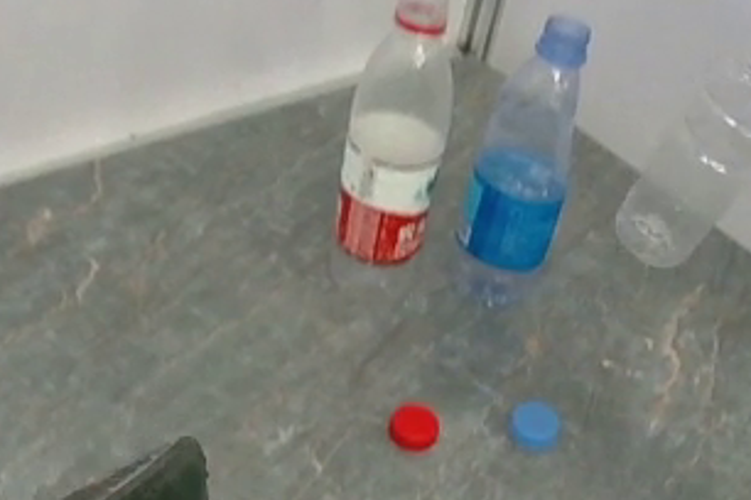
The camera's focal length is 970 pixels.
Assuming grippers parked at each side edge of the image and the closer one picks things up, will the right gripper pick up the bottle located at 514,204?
Yes.
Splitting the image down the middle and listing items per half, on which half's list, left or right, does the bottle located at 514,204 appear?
Right.
